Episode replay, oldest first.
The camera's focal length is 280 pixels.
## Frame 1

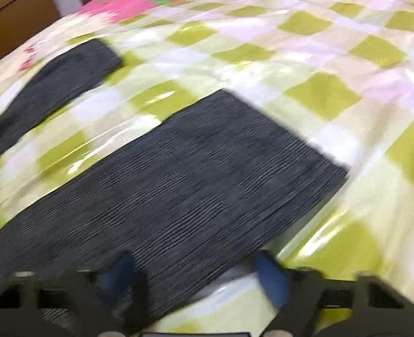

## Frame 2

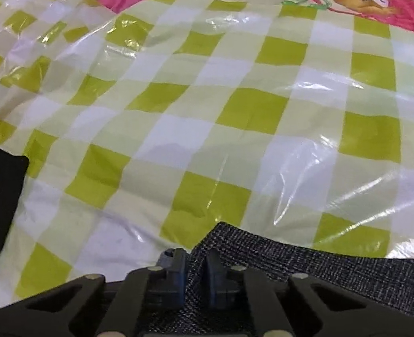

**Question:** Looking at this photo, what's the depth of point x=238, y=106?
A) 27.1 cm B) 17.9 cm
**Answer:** A)

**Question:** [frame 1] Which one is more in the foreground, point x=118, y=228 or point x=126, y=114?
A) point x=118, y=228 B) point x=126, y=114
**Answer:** A)

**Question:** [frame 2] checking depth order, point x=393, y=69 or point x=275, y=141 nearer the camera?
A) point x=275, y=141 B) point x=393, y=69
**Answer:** A)

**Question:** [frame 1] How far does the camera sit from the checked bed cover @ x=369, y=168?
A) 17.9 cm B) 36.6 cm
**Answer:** A)

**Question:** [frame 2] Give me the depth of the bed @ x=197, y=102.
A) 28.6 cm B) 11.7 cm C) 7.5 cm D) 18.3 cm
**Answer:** A)

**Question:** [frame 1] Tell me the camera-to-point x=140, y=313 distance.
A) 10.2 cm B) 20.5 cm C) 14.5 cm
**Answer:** C)

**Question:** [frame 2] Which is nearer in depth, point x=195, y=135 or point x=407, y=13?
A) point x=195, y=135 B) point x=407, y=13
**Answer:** A)

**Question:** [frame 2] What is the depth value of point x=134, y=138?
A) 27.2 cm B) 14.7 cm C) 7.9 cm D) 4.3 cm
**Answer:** A)

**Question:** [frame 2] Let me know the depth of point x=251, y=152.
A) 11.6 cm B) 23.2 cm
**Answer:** B)

